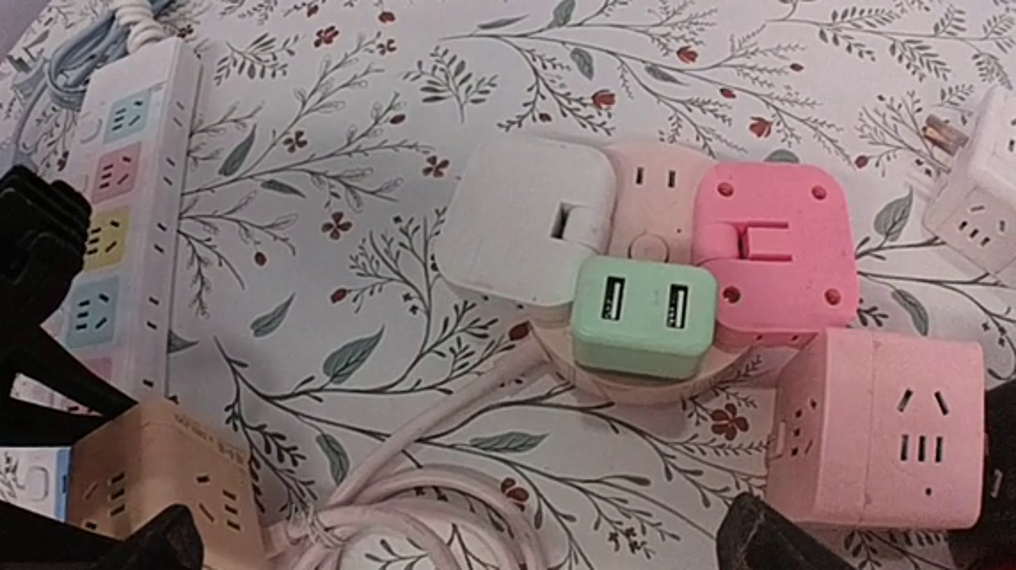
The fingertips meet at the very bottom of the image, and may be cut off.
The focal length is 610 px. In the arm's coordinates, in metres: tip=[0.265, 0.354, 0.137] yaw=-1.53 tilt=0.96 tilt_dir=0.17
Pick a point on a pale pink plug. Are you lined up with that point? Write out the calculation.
Pale pink plug: pixel (878, 443)
Where the gripper would land if lowered vertically: (522, 541)
Offset right in the picture ≈ 0.111 m
Offset up in the picture ≈ 0.012 m
Picture right, in the arm's axes = (cos(yaw), sin(yaw)) = (cos(-1.53), sin(-1.53)) = (0.041, -0.999)
Picture up, in the arm's axes = (-sin(yaw), cos(yaw)) = (0.999, 0.041)
Move = offset right × picture right + offset up × picture up = 0.111 × (0.041, -0.999) + 0.012 × (0.999, 0.041) = (0.017, -0.110) m
Goal = tip + move = (0.265, 0.354) + (0.017, -0.110) = (0.282, 0.244) m
Length of the move = √(0.017² + (-0.110)²) = 0.111 m
Lined up (within 0.02 m)? 0.111 ≥ 0.02, so no
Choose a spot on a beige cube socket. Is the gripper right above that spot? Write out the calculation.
Beige cube socket: pixel (155, 457)
Where the gripper would land if lowered vertically: (522, 541)
Offset right in the picture ≈ -0.110 m
Offset up in the picture ≈ 0.023 m
Picture right, in the arm's axes = (cos(yaw), sin(yaw)) = (cos(-1.53), sin(-1.53)) = (0.041, -0.999)
Picture up, in the arm's axes = (-sin(yaw), cos(yaw)) = (0.999, 0.041)
Move = offset right × picture right + offset up × picture up = -0.110 × (0.041, -0.999) + 0.023 × (0.999, 0.041) = (0.018, 0.111) m
Goal = tip + move = (0.265, 0.354) + (0.018, 0.111) = (0.283, 0.465) m
Length of the move = √(0.018² + 0.111²) = 0.112 m
Lined up (within 0.02 m)? 0.112 ≥ 0.02, so no
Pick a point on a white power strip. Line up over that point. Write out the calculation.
White power strip: pixel (132, 135)
Where the gripper would land if lowered vertically: (522, 541)
Offset right in the picture ≈ -0.203 m
Offset up in the picture ≈ 0.203 m
Picture right, in the arm's axes = (cos(yaw), sin(yaw)) = (cos(-1.53), sin(-1.53)) = (0.041, -0.999)
Picture up, in the arm's axes = (-sin(yaw), cos(yaw)) = (0.999, 0.041)
Move = offset right × picture right + offset up × picture up = -0.203 × (0.041, -0.999) + 0.203 × (0.999, 0.041) = (0.194, 0.211) m
Goal = tip + move = (0.265, 0.354) + (0.194, 0.211) = (0.459, 0.565) m
Length of the move = √(0.194² + 0.211²) = 0.287 m
Lined up already (within 0.02 m)? 0.287 ≥ 0.02, so no
